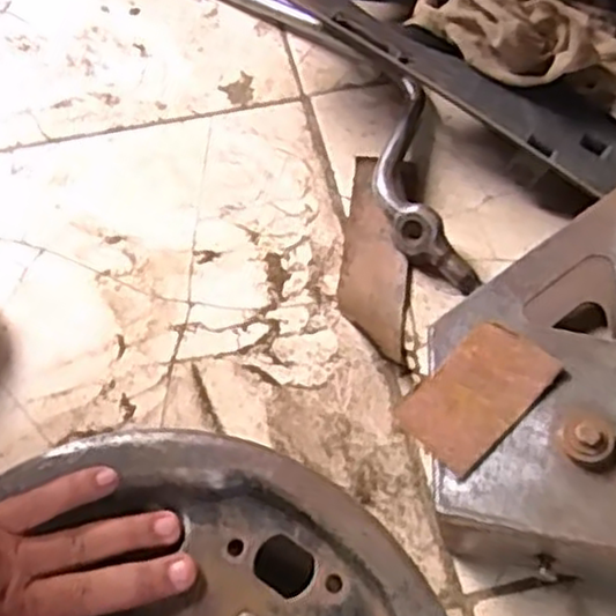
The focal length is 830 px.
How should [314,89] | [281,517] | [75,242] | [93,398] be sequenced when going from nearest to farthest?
[281,517], [93,398], [75,242], [314,89]

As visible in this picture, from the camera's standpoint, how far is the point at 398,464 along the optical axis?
1.667 ft

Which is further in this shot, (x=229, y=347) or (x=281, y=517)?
(x=229, y=347)

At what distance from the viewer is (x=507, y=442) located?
0.45m

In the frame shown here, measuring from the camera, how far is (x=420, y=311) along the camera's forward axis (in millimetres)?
560

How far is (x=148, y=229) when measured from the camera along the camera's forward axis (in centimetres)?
60.2

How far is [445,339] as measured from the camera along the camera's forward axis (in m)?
0.48

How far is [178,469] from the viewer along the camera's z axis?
426 millimetres

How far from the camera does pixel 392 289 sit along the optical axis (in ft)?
1.86

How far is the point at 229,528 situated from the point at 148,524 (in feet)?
0.13

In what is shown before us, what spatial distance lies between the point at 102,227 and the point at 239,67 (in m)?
0.19

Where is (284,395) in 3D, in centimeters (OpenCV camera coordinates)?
(-1.5, 5.3, 53.5)

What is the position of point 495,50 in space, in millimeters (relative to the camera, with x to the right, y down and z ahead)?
(131, -182, 568)

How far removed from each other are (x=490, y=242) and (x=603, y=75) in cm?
13.8

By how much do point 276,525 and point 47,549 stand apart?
0.358 feet

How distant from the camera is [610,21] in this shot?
0.60 meters

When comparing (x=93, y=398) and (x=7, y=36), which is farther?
(x=7, y=36)

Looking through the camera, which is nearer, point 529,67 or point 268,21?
point 529,67

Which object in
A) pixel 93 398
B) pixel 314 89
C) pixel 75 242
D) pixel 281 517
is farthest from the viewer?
pixel 314 89

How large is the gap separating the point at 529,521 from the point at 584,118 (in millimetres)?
290

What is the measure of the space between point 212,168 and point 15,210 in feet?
0.49

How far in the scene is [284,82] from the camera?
2.216 ft

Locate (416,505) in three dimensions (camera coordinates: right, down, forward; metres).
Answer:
(0.062, 0.112, 0.497)
